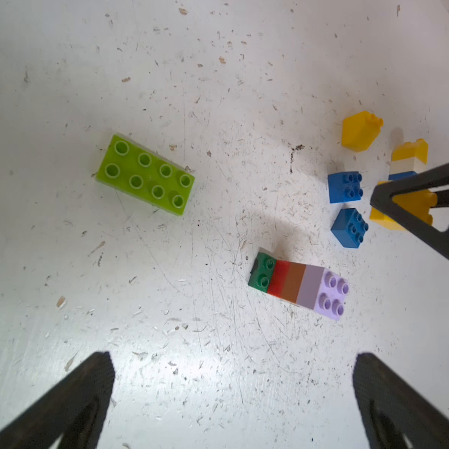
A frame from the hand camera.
Prompt: If the image were spun half a turn in its own plane, would the green base brick @ (133, 170) lie to the left or right of the yellow brick @ (363, 125)?
Response: Right

Prompt: Hit the green base brick @ (133, 170) from its left side, as seen in the image: would it move toward the picture's middle?
Response: Yes

Prompt: Compared with the green base brick @ (133, 170), does the yellow brick @ (363, 125) need the focus ring turned more toward infinity?
Response: Yes

Prompt: A shout from the camera bounces off each object. Which of the yellow brick @ (363, 125) or the green base brick @ (133, 170) sends its echo back slower?
Response: The yellow brick

Prompt: To get the yellow brick @ (363, 125) more centred, should the arm rotate the camera a bit left?
Response: No

